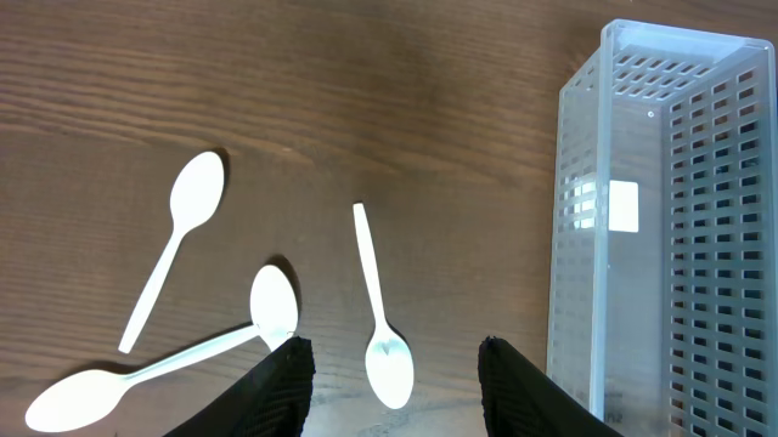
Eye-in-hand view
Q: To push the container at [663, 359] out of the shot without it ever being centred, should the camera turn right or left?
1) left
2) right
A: 1)
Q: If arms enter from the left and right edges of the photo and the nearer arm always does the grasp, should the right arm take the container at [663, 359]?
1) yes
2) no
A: 1)
